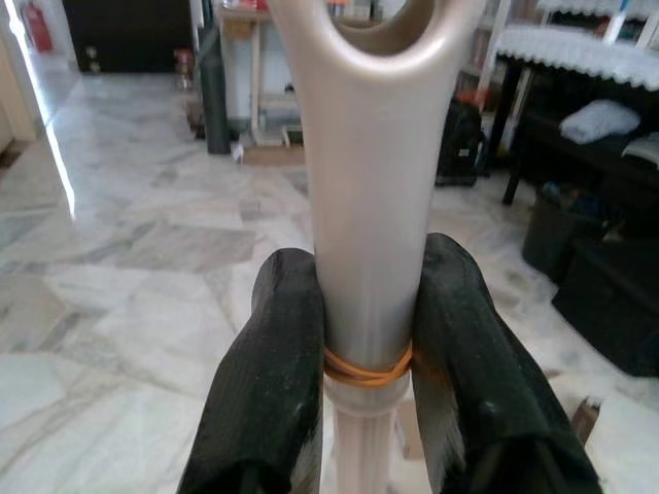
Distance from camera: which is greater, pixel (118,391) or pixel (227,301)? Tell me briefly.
That would be pixel (227,301).
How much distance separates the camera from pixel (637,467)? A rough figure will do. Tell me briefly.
About 92 centimetres from the camera.
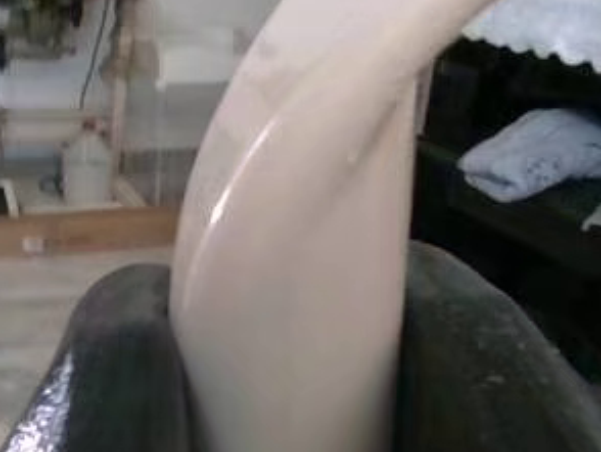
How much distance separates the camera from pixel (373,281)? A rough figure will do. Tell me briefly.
About 7 centimetres from the camera.
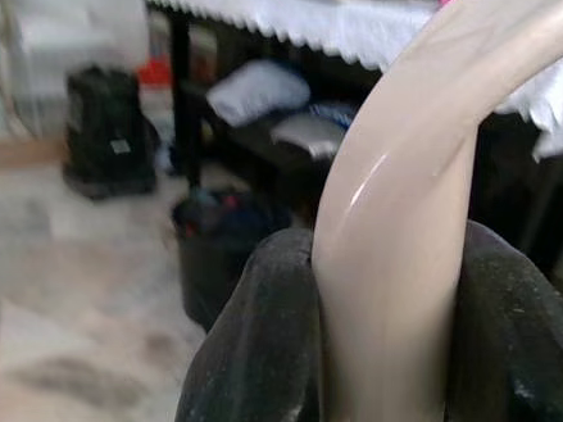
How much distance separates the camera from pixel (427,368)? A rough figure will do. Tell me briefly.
About 8 centimetres from the camera.
